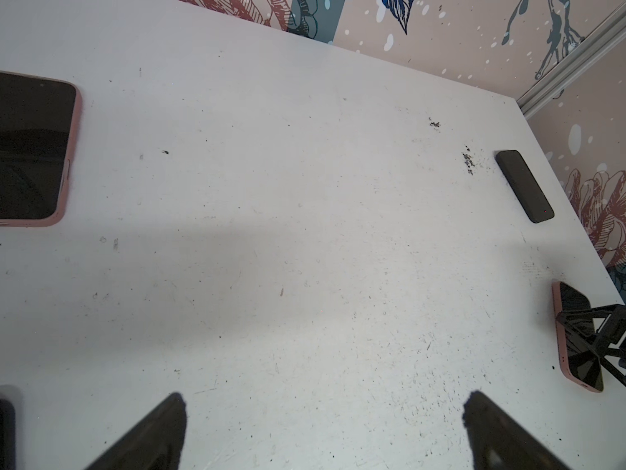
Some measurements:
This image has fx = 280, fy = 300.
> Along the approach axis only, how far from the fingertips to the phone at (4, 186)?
6.7 inches.
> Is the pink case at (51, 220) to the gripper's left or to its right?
Left.
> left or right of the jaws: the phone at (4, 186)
Left.
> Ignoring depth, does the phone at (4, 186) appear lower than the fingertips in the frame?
No.
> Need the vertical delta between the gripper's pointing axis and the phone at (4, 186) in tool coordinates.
Up by 0.9 inches.
